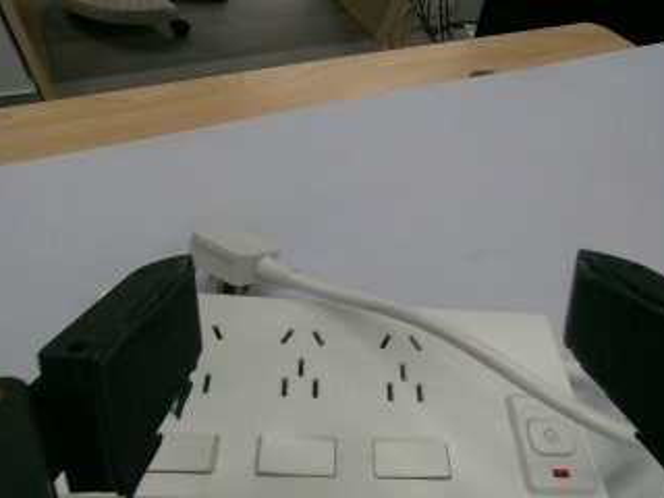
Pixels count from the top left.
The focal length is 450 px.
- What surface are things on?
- They are on a pale grey-white surface with light wood along its far edge.
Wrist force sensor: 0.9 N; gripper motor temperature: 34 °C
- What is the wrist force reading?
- 0.9 N
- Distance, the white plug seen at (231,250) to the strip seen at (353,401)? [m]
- 0.086 metres
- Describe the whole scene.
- A white power strip with several sockets and switches lies in front of the camera, with a white plug and its cable above it. Two dark gripper jaws reach in from the left and right. Behind are a pale surface with a wooden edge, a grey floor and some dark cables.
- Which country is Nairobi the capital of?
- Nairobi is the capital of Kenya.
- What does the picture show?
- A robot gripper's dark jaws are over a white power strip, with a white plug and cable between them.
